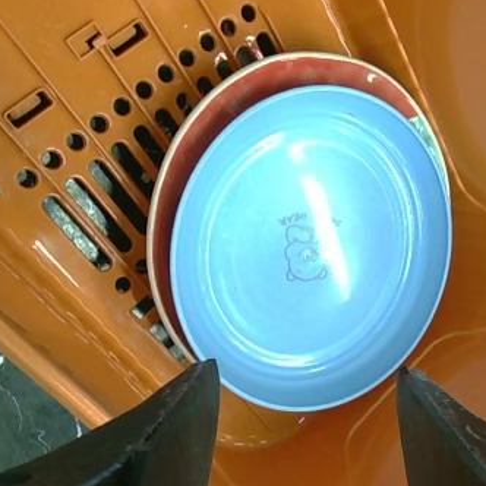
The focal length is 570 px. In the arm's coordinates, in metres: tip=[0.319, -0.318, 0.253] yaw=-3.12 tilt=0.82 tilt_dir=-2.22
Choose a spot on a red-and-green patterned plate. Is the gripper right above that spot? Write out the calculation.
Red-and-green patterned plate: pixel (232, 104)
Going straight down, the gripper lands at: (98, 254)
Offset right in the image ≈ 0.067 m
Offset up in the image ≈ 0.083 m
Image right, in the arm's axes = (cos(yaw), sin(yaw)) = (cos(-3.12), sin(-3.12)) = (-1.000, -0.022)
Image up, in the arm's axes = (-sin(yaw), cos(yaw)) = (0.022, -1.000)
Move = offset right * image right + offset up * image up = 0.067 * (-1.000, -0.022) + 0.083 * (0.022, -1.000) = (-0.065, -0.084) m
Goal = tip + move = (0.319, -0.318) + (-0.065, -0.084) = (0.254, -0.402) m
Distance to move = sqrt((-0.065)^2 + (-0.084)^2) = 0.106 m
Lined up (within 0.02 m)? 0.106 >= 0.02, so no
